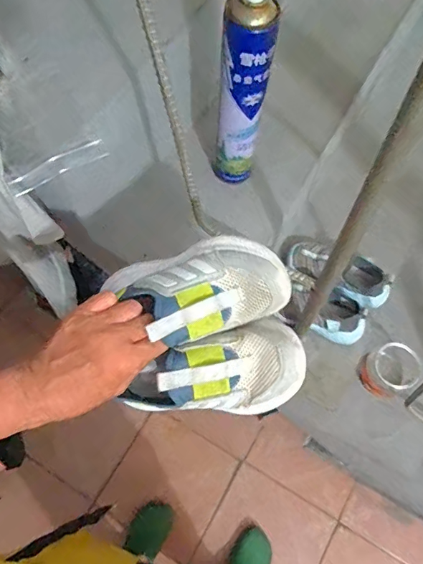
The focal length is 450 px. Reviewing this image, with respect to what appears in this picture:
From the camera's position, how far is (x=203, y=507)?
1213mm

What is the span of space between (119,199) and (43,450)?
2.695 ft

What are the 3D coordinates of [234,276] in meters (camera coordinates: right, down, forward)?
(0.022, -0.006, 0.434)

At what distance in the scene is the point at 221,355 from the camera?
43.5 centimetres

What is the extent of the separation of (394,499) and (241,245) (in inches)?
40.61

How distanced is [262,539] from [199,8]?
47.41 inches

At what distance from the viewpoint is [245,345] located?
43.8 centimetres

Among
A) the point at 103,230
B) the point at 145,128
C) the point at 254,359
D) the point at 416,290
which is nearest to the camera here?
the point at 254,359

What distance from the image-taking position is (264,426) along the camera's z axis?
1.283 metres

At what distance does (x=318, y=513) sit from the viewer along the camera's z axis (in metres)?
1.206

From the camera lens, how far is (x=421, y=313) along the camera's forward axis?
1061 mm

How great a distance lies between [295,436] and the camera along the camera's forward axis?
1.273 m

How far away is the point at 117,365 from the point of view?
387 mm

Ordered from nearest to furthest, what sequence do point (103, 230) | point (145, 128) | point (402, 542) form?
point (145, 128)
point (103, 230)
point (402, 542)

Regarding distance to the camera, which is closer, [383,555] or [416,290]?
[416,290]

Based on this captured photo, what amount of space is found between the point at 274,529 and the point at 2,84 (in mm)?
1186

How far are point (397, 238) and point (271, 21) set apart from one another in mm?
669

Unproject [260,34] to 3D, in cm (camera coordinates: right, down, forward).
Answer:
(5.6, -28.2, 50.0)

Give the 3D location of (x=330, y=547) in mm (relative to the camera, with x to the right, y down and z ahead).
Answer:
(314, 697, 1173)

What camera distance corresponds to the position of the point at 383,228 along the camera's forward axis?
1027 millimetres

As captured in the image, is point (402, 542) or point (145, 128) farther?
point (402, 542)

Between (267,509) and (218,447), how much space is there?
20.5 cm

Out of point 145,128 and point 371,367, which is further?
point 371,367
